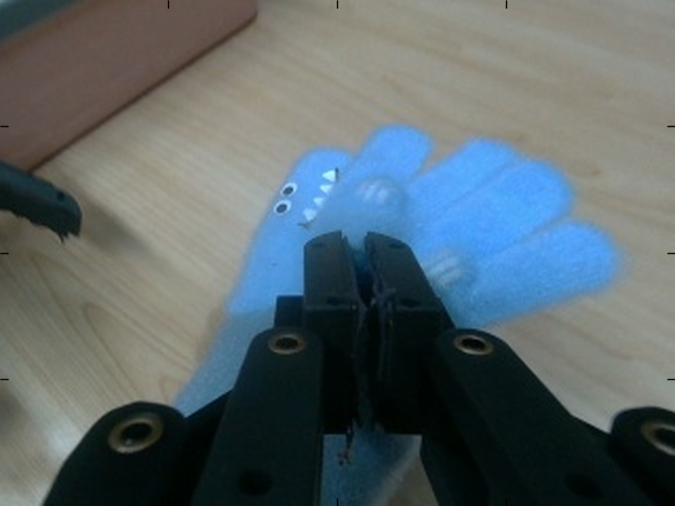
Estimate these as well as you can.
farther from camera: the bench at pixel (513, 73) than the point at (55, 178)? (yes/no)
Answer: Yes
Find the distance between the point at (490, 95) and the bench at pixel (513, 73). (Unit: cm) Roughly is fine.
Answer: Approximately 3 centimetres
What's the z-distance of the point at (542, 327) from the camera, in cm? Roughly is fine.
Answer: Approximately 20 centimetres
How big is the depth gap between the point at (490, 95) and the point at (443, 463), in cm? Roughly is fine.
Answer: Approximately 22 centimetres
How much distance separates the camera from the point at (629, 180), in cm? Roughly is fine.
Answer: Approximately 25 centimetres
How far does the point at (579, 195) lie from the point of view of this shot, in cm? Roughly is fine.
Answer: Approximately 24 centimetres
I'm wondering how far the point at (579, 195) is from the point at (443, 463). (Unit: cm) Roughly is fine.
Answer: Approximately 21 centimetres
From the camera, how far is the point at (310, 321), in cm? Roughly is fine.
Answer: Approximately 8 centimetres
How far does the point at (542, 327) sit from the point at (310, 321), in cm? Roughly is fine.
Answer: Approximately 16 centimetres
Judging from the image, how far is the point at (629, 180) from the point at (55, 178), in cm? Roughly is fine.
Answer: Approximately 32 centimetres
